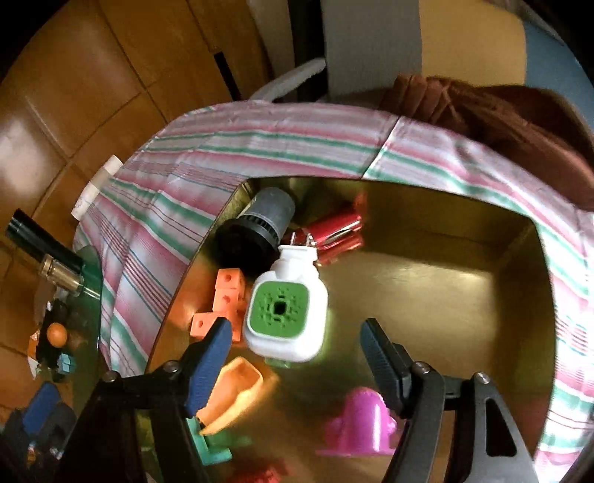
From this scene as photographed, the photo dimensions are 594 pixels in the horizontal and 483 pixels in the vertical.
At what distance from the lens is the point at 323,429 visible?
13.4 cm

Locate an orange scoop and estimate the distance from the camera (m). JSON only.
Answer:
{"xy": [234, 390], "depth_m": 0.137}

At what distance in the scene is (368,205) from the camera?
0.187 meters

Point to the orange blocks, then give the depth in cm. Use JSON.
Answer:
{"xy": [223, 297], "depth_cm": 17.6}

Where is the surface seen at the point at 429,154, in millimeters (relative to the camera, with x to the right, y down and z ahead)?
(174, -138, 238)

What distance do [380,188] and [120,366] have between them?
339 millimetres

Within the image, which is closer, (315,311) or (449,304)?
(315,311)

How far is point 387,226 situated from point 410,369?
0.151 meters

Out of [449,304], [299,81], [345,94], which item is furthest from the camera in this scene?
[345,94]

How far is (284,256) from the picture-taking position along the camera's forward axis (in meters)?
0.159

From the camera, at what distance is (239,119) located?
417mm

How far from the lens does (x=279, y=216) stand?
18.4 centimetres

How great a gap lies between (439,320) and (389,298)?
0.154ft

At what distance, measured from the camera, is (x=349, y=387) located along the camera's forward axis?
14.6cm

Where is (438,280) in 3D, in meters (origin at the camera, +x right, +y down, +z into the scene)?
(0.121, 0.017, 0.166)

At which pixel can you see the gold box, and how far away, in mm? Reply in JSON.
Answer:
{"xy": [446, 282], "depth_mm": 163}

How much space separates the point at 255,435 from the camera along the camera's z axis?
14.1 cm

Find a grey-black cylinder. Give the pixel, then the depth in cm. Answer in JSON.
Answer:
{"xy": [260, 223], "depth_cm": 17.3}

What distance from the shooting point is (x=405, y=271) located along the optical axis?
7.01 inches

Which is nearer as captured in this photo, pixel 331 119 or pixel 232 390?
pixel 232 390

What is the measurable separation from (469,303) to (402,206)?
0.335 feet
